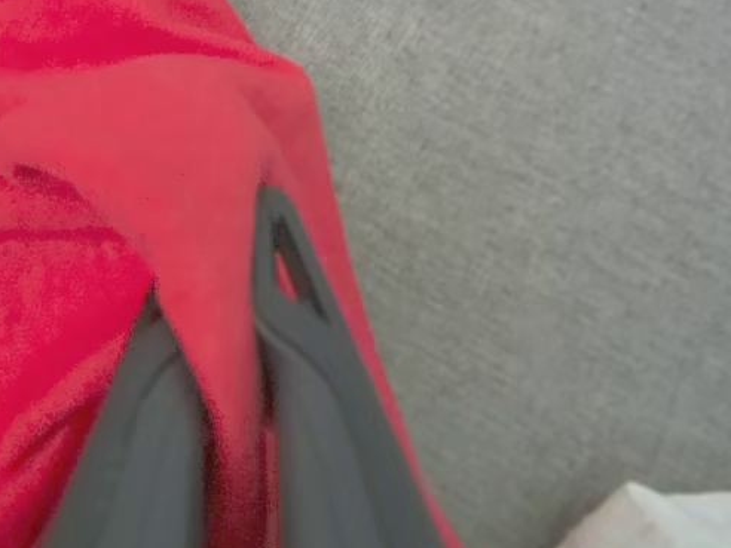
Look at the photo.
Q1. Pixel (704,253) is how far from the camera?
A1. ~7.5 in

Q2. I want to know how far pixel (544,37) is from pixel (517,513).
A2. ~4.4 in

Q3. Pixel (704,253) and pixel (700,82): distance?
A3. ~1.7 in

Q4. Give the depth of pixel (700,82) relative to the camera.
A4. ~7.7 in

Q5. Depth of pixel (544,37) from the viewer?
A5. ~7.4 in

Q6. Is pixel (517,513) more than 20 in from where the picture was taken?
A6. no

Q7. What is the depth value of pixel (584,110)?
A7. ~7.3 in

